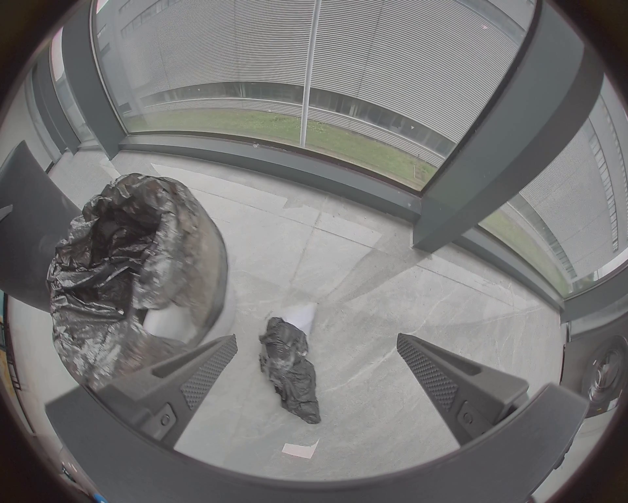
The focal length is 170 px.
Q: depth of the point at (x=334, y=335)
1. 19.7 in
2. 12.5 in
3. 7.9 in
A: 2
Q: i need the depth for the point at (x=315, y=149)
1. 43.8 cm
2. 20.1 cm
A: 1
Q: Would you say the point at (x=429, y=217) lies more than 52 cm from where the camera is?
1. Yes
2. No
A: 2
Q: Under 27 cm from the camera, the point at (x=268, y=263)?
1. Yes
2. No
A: 2
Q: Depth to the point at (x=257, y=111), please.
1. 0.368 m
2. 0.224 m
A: 1
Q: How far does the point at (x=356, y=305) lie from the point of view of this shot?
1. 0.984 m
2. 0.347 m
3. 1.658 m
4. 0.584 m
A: 2
